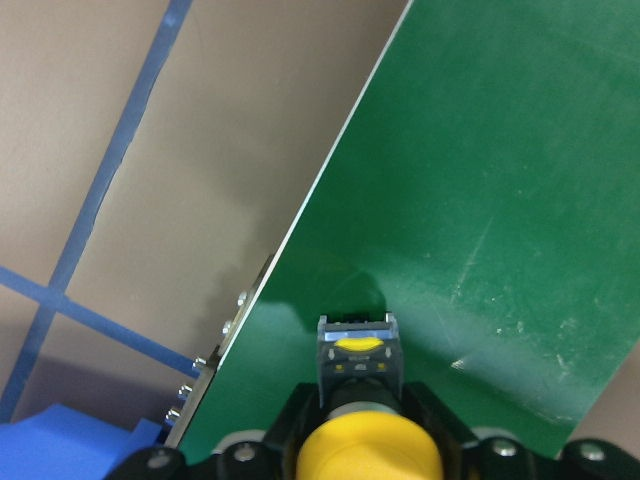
Operator: How far is it from the fingertips to the yellow cap @ column 372, row 445? Answer in a sentence.
Robot: The separation between the fingertips and the yellow cap @ column 372, row 445 measures 4.6 centimeters.
Operator: What left/right and up/down correction puts the yellow-capped push button @ column 365, row 344 dead ahead of the jaws? Answer in a sentence.
Robot: To point right at the yellow-capped push button @ column 365, row 344, I need to shift 0.2 centimeters to the right and 2.4 centimeters up.
